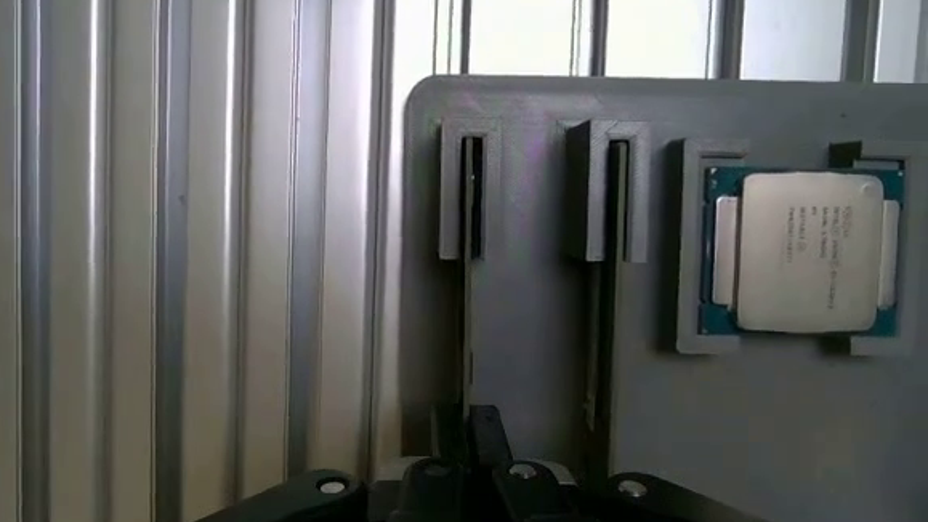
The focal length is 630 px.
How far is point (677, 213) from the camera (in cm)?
17.0
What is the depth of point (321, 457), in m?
0.187
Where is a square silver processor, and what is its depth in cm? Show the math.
Location: (808, 273)
Edge pixels: (810, 173), (810, 332)
Size in the image = 332 - 173 = 159 px
Real size ≈ 4.2 cm
Distance from the camera = focal length × real size / size in the image = 630 × 4.2 / 159 = 16.6 cm
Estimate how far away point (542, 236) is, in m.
0.178
